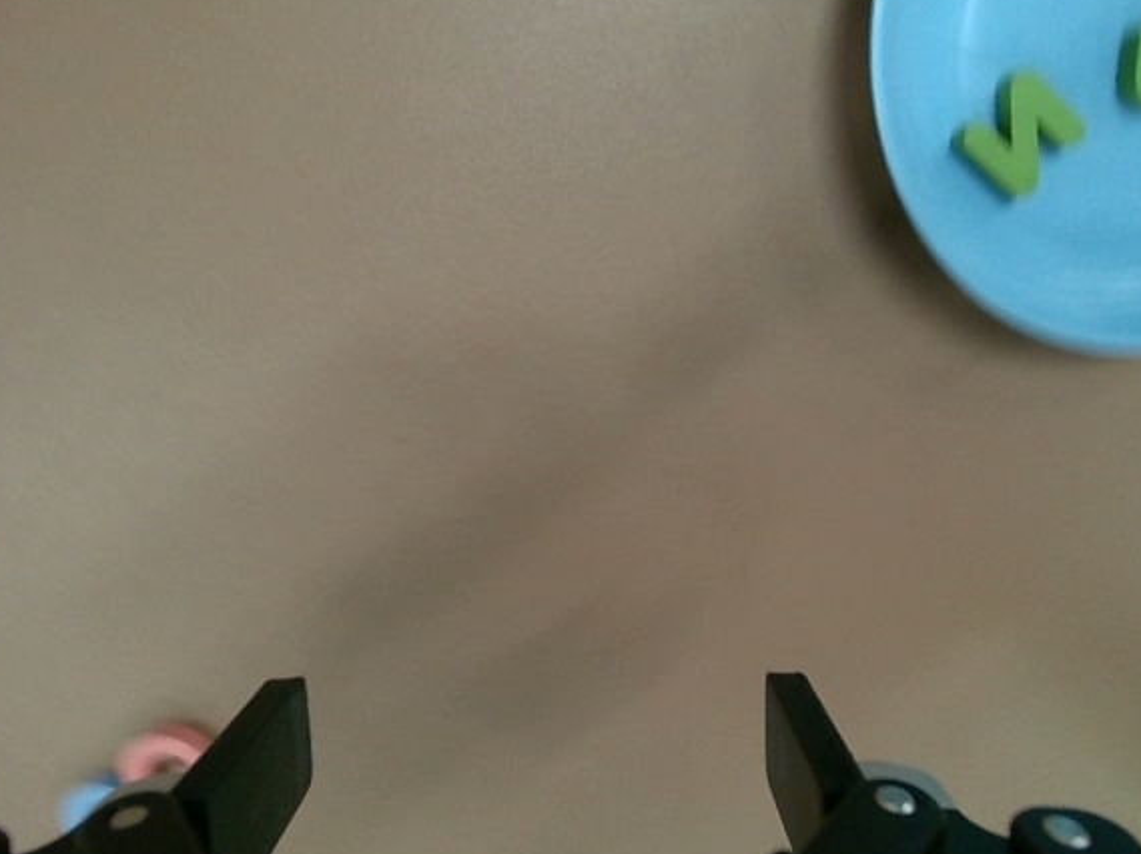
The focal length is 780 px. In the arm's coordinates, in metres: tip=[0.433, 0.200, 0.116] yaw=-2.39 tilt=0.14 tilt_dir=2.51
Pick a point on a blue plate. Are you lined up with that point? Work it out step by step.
Blue plate: pixel (1107, 261)
Where the gripper would land: (546, 486)
Gap right in the picture: about 0.196 m
Gap up in the picture: about 0.078 m
Picture right, in the arm's axes = (cos(yaw), sin(yaw)) = (cos(-2.39), sin(-2.39)) = (-0.731, -0.683)
Picture up, in the arm's axes = (-sin(yaw), cos(yaw)) = (0.683, -0.731)
Move = gap right * picture right + gap up * picture up = 0.196 * (-0.731, -0.683) + 0.078 * (0.683, -0.731) = (-0.090, -0.191) m
New position = tip + move = (0.433, 0.200) + (-0.090, -0.191) = (0.343, 0.009) m
Length of the move = sqrt((-0.090)^2 + (-0.191)^2) = 0.211 m
Lined up (within 0.02 m)? 0.211 >= 0.02, so no
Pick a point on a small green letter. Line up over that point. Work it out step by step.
Small green letter: pixel (1031, 111)
Where the gripper would land: (546, 486)
Gap right in the picture: about 0.159 m
Gap up in the picture: about 0.128 m
Picture right, in the arm's axes = (cos(yaw), sin(yaw)) = (cos(-2.39), sin(-2.39)) = (-0.731, -0.683)
Picture up, in the arm's axes = (-sin(yaw), cos(yaw)) = (0.683, -0.731)
Move = gap right * picture right + gap up * picture up = 0.159 * (-0.731, -0.683) + 0.128 * (0.683, -0.731) = (-0.029, -0.202) m
New position = tip + move = (0.433, 0.200) + (-0.029, -0.202) = (0.404, -0.002) m
Length of the move = sqrt((-0.029)^2 + (-0.202)^2) = 0.204 m
Lined up to begin with (within 0.02 m)? 0.204 >= 0.02, so no
